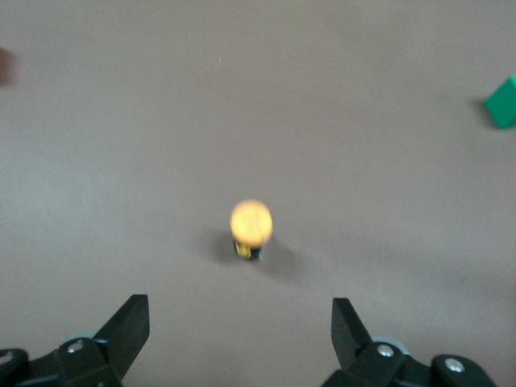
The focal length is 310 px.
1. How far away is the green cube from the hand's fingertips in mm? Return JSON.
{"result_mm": 440}
